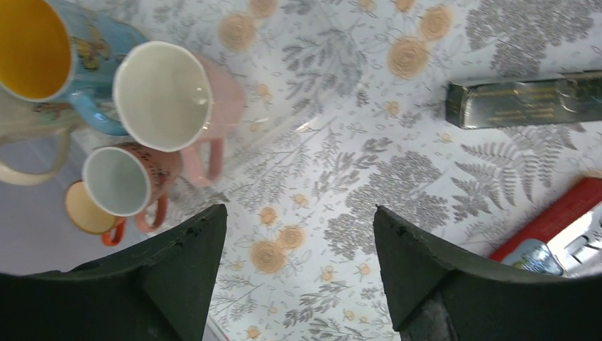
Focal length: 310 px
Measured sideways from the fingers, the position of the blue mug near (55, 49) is 23.4cm to the left.
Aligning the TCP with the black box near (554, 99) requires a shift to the right.
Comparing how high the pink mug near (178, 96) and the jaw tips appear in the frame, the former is higher.
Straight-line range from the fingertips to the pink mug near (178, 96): 24.7cm.
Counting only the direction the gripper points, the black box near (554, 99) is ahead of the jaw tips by 13.8cm.
